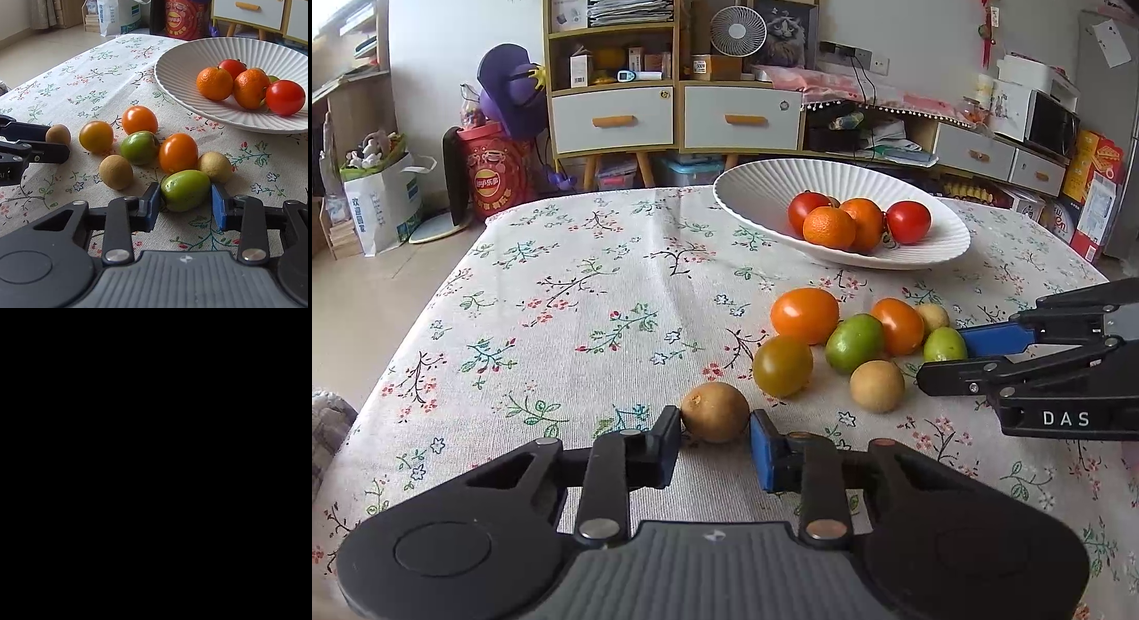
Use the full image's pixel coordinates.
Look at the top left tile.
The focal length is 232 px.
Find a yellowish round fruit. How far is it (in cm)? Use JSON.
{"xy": [214, 167], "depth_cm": 16.1}
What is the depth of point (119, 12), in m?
1.338
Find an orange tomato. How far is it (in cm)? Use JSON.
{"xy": [178, 152], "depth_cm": 16.8}
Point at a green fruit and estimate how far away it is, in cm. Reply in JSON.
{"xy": [185, 190], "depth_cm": 14.1}
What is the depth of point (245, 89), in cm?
21.4
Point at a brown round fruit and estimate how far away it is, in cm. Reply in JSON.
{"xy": [116, 171], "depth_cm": 15.8}
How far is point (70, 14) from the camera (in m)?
1.738
